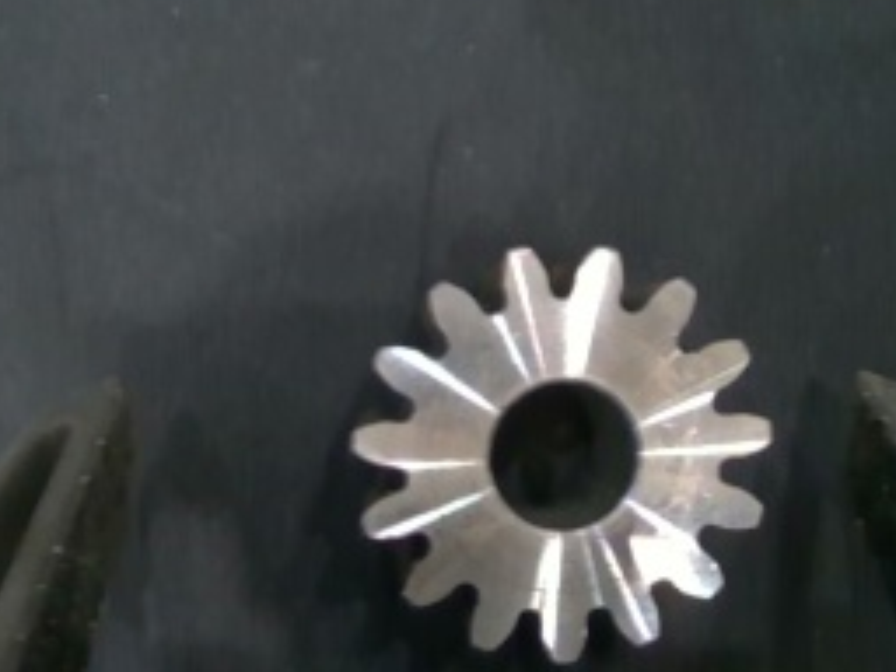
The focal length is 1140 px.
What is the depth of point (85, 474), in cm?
10.8
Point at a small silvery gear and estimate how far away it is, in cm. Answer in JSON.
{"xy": [568, 453], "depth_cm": 12.0}
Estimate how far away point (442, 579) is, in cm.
11.4
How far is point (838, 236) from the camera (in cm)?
13.5
